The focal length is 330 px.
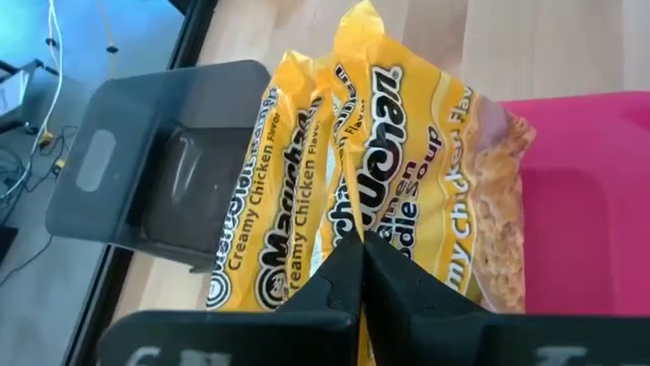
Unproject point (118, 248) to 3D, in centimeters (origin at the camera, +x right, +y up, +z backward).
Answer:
(-20.8, -6.2, -32.4)

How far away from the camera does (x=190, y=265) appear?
0.956ft

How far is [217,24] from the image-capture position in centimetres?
38.4

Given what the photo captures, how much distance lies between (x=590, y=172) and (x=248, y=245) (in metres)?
0.196

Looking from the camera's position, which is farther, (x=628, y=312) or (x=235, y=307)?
(x=628, y=312)

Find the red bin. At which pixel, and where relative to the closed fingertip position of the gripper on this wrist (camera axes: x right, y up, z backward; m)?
[600, 203], offset (0.143, 0.009, -0.072)

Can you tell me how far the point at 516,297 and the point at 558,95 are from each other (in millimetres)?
142

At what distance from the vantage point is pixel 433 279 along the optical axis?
2.82 inches

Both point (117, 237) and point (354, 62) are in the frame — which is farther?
point (117, 237)

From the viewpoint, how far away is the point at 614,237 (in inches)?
6.89

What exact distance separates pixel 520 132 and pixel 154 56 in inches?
94.61

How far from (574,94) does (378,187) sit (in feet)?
0.586

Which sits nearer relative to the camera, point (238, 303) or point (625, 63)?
point (238, 303)

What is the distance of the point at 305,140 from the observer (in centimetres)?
13.9

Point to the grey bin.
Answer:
(142, 174)

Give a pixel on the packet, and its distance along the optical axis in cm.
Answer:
(407, 174), 11.8 cm

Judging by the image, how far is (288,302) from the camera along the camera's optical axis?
0.204ft

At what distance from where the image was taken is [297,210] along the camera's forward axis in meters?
0.127

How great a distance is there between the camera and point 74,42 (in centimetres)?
265.5

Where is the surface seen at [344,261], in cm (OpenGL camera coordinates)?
(0.4, -1.8, -8.1)
